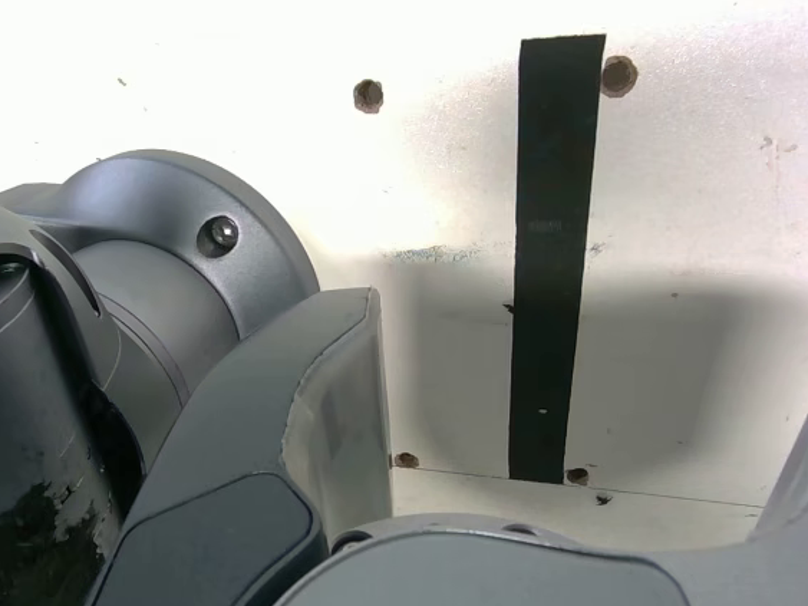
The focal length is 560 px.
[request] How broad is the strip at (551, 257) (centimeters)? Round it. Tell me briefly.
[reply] The breadth of the strip at (551, 257) is about 2 centimeters.
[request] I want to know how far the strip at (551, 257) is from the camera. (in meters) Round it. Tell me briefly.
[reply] Relative to the camera, the strip at (551, 257) sits at a depth of 0.17 meters.
